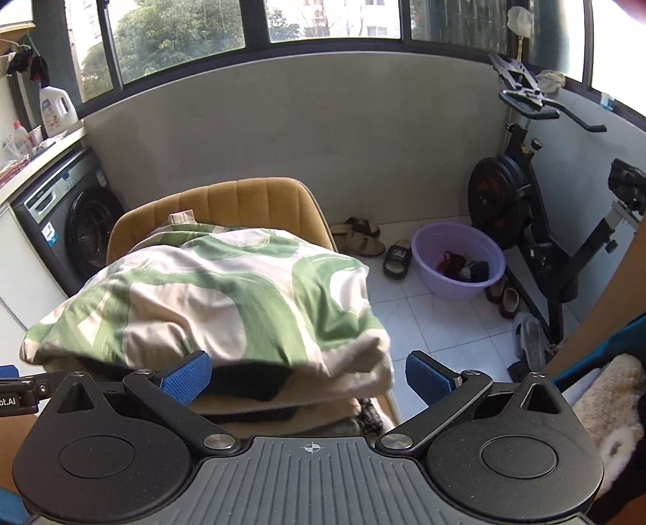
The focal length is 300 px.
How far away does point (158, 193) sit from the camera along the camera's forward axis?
1.403 metres

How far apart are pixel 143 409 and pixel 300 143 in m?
1.441

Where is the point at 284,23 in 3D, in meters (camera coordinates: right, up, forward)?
(-0.104, 1.213, 1.062)

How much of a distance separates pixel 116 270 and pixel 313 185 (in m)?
1.255

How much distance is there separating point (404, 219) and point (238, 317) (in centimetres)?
156.9

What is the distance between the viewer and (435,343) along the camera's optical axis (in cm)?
114.2

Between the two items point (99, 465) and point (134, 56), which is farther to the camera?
point (134, 56)

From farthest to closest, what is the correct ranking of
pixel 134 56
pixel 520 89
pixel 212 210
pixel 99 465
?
pixel 134 56 > pixel 520 89 > pixel 212 210 > pixel 99 465

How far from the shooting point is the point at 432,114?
49.26 inches

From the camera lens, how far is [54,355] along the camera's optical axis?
241 mm

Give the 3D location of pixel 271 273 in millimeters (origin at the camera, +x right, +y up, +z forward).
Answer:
(-38, 8, 331)

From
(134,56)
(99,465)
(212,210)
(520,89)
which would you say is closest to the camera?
(99,465)

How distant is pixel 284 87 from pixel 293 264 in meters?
1.147

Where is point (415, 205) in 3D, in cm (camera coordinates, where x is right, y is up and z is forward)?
(60.8, 42.0, 160.1)

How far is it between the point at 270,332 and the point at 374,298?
1.143 m

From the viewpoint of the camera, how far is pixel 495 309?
1181 millimetres

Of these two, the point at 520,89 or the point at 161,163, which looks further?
the point at 161,163

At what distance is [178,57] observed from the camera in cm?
112.2

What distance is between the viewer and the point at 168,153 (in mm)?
1275

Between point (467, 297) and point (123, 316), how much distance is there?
4.241ft

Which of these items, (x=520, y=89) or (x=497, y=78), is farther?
(x=497, y=78)

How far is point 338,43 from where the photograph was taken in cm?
109.8

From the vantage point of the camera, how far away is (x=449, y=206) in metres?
1.602
